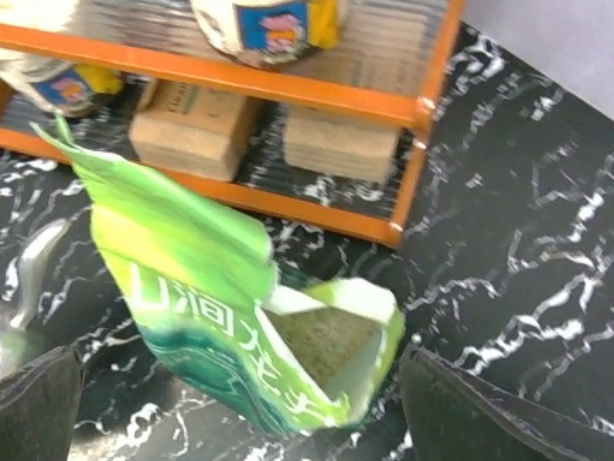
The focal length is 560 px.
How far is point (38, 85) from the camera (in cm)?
54.3
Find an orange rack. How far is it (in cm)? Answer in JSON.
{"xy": [145, 31], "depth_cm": 45.8}
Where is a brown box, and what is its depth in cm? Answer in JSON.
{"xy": [191, 129], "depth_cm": 51.4}
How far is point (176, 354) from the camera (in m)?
0.413
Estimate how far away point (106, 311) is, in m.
0.562
